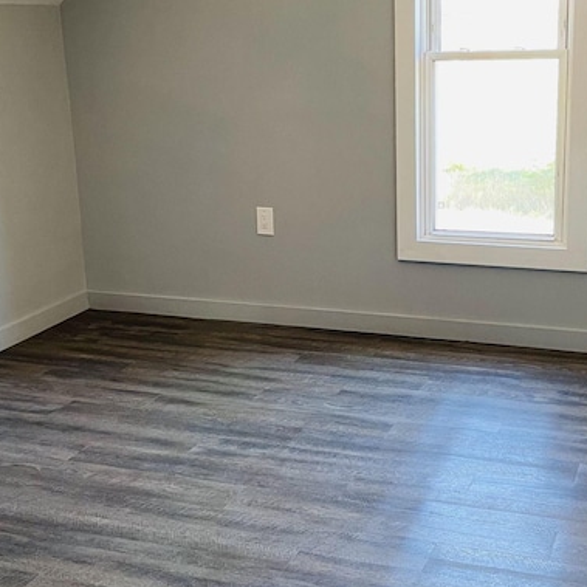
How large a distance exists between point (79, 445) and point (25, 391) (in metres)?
0.56

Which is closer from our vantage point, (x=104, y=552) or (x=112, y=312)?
(x=104, y=552)

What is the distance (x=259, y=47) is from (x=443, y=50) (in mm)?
753

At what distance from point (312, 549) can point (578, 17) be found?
2.07m

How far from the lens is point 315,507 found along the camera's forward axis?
256cm

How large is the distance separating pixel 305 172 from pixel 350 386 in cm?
97

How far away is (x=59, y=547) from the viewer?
245 centimetres

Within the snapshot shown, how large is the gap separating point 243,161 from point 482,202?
1.02 m

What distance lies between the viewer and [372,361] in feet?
11.7

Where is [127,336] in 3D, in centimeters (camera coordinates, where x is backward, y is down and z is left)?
(-400, 18, 70)

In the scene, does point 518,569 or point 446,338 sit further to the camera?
point 446,338

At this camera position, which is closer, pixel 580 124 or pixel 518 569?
pixel 518 569

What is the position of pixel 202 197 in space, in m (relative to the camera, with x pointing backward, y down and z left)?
(-4.05, -0.42, 0.39)

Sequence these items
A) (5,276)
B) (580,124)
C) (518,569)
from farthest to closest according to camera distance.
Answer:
1. (5,276)
2. (580,124)
3. (518,569)

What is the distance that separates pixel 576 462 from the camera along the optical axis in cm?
271

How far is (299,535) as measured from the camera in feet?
7.98

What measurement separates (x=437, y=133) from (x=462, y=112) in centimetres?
13

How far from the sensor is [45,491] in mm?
2744

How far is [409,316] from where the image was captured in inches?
150

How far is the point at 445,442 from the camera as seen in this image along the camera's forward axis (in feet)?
9.46

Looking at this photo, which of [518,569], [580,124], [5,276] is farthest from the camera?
[5,276]

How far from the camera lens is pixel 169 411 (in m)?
3.24

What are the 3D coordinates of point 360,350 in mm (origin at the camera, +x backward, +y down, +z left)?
(-3696, 227, -265)
